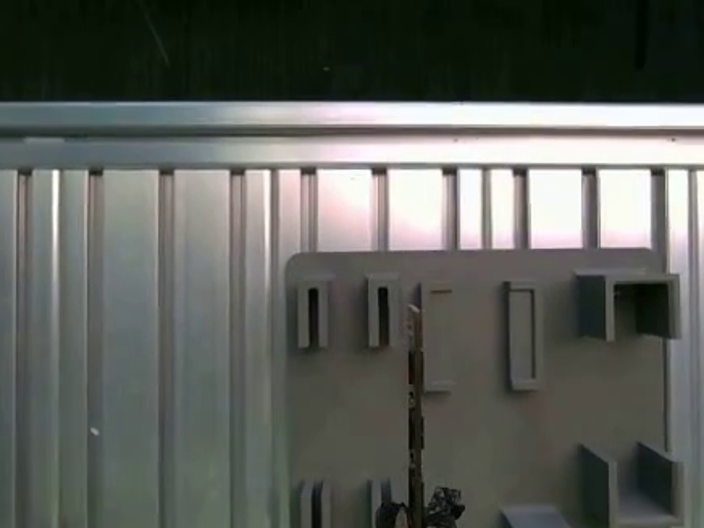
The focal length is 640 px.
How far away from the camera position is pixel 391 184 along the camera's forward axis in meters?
0.355

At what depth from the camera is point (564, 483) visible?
1.132 ft

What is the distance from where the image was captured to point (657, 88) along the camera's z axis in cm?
111.9

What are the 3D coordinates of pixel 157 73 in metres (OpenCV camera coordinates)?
(-0.335, -0.329, 1.114)

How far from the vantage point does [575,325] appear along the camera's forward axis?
0.346 m

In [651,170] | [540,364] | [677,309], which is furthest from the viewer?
[651,170]

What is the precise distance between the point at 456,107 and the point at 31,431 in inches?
11.62

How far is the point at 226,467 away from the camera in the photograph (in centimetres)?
35.4

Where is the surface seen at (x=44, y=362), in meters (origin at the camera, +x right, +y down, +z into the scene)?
(-0.169, 0.054, 0.355)

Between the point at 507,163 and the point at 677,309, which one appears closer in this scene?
the point at 677,309

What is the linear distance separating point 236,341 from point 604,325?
193mm

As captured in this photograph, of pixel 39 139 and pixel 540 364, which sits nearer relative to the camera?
pixel 540 364

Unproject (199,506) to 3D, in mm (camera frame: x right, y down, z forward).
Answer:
(-84, 133, 354)

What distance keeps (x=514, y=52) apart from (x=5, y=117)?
945 mm

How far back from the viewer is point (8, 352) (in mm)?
355

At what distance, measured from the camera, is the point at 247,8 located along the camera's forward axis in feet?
3.664

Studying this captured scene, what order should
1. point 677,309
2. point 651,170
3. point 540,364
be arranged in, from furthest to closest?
point 651,170, point 540,364, point 677,309

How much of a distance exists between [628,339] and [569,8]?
948mm

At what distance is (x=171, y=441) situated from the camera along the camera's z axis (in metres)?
0.354

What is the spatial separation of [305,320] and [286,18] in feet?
3.007

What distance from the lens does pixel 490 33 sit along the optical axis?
111.8cm

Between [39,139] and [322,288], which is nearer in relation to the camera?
[322,288]

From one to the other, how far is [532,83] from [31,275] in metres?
0.962
